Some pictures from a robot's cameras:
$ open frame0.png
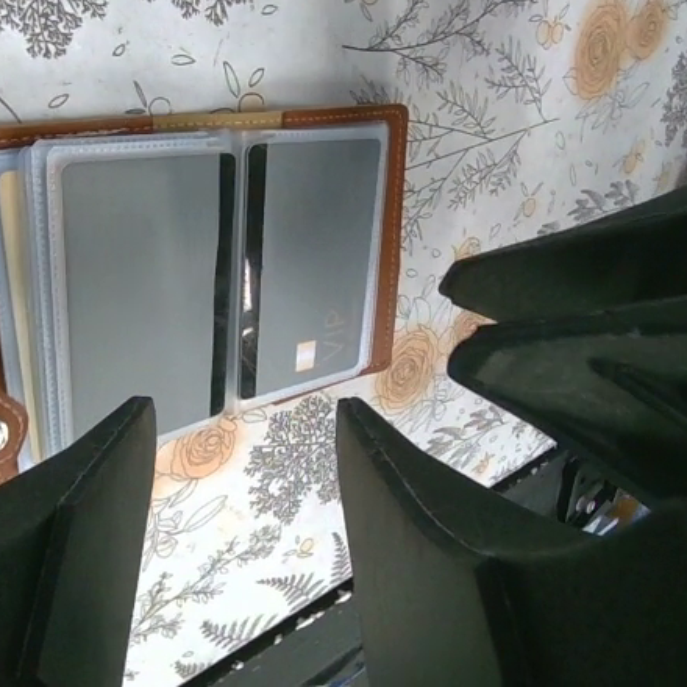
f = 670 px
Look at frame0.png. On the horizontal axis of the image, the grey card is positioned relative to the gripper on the left.
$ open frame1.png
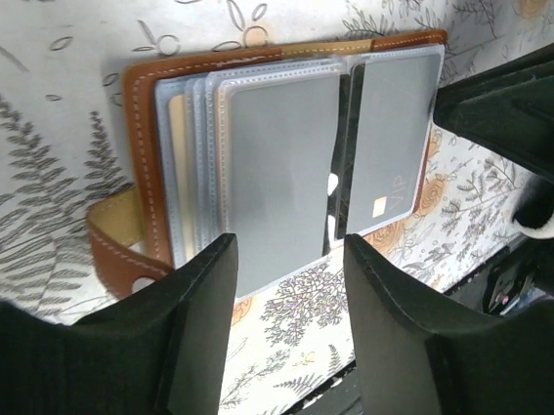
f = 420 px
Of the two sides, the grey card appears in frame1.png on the right.
